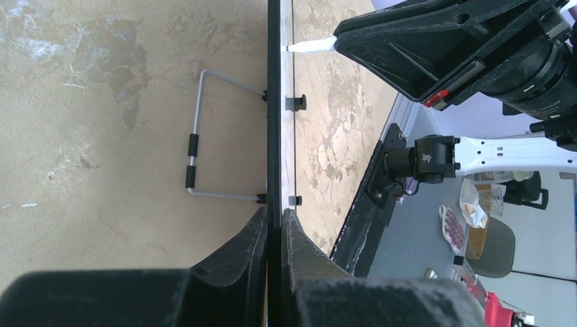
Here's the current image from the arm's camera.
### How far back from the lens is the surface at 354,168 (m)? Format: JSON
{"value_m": 0.573}

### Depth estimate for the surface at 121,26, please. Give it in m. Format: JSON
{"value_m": 0.301}

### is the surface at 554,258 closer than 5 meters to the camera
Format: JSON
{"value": true}

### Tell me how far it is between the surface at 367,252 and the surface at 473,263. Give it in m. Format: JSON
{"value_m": 1.120}

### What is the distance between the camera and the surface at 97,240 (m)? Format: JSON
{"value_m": 0.277}

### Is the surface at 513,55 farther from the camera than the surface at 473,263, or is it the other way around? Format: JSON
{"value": "surface at 473,263"}

